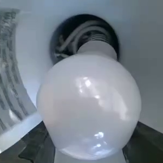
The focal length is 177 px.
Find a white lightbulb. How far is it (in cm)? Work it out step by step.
Position in the image: (90, 105)
Endpoints: (48, 131), (132, 78)
Span in pixels = sqrt((132 - 48)^2 + (131 - 78)^2) = 99 px
Actual span: about 4.4 cm
Distance = focal length * actual span / span in pixels = 177 * 4.4 / 99 = 7.9 cm
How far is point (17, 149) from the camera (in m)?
0.065
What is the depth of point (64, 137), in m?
0.076
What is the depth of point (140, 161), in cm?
7.8
